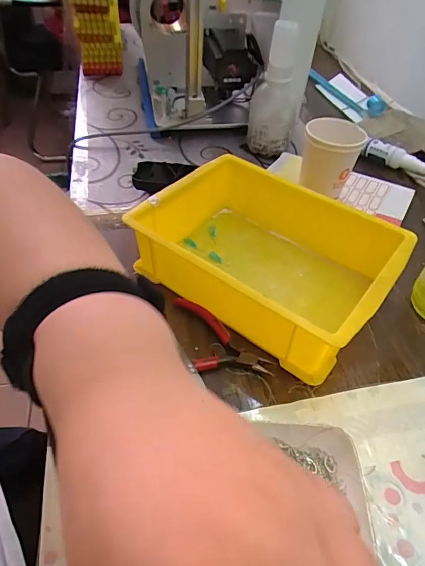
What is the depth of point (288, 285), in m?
0.381
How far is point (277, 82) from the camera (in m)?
0.552
